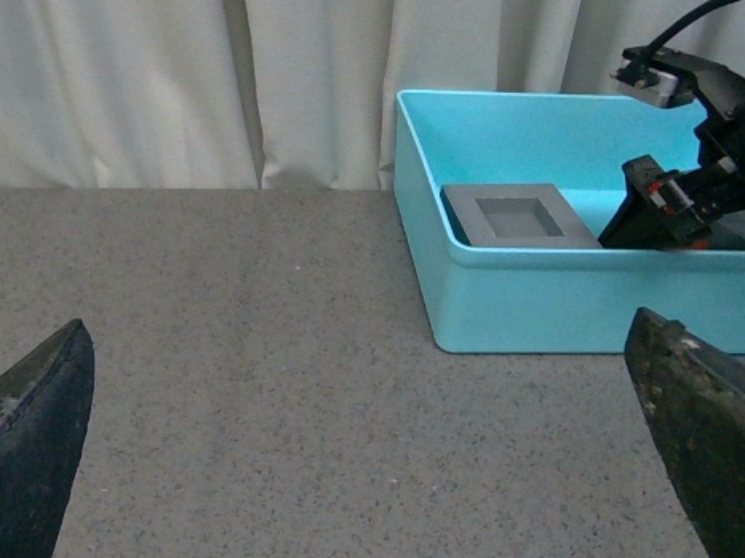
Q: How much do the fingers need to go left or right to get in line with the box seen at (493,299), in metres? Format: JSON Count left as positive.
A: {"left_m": -0.123}
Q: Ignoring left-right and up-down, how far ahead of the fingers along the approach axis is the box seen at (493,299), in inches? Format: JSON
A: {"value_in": 10.1}
